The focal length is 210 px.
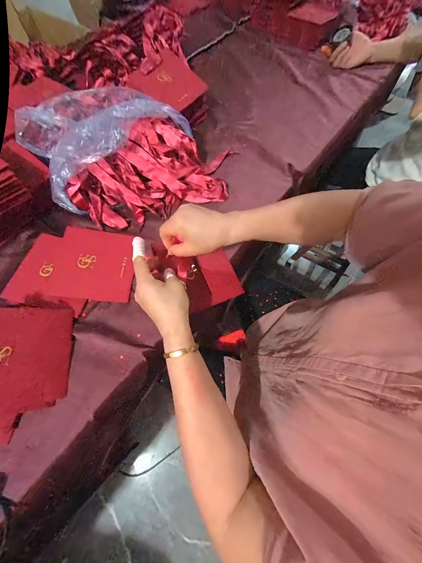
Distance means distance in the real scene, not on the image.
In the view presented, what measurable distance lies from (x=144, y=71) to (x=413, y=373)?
74.2 cm

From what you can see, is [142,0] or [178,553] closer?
[178,553]

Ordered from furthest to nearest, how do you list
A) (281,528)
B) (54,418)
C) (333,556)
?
1. (54,418)
2. (281,528)
3. (333,556)

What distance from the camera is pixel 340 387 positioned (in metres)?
0.209

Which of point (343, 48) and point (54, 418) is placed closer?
point (54, 418)

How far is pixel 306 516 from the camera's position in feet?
0.562

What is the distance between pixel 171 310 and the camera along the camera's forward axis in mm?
282

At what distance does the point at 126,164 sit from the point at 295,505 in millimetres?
570

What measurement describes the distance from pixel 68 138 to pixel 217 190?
0.313 m

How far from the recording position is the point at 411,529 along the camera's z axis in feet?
0.419

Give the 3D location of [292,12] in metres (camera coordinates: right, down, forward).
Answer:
(0.278, -0.917, 0.720)

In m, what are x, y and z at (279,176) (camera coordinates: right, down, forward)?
(0.165, -0.252, 0.507)

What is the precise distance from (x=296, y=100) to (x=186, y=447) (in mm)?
916

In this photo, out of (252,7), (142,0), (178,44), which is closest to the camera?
(178,44)

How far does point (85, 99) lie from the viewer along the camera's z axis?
0.472 metres

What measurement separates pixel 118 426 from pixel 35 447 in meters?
0.150

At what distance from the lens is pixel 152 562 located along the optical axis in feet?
2.897

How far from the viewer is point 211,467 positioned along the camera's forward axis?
8.96 inches

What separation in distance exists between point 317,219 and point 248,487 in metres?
0.354

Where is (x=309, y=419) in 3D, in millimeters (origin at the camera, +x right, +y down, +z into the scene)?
(99, 139, 213)

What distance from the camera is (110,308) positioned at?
0.383 m

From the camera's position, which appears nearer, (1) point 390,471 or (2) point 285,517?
(1) point 390,471

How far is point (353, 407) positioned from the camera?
18.9cm
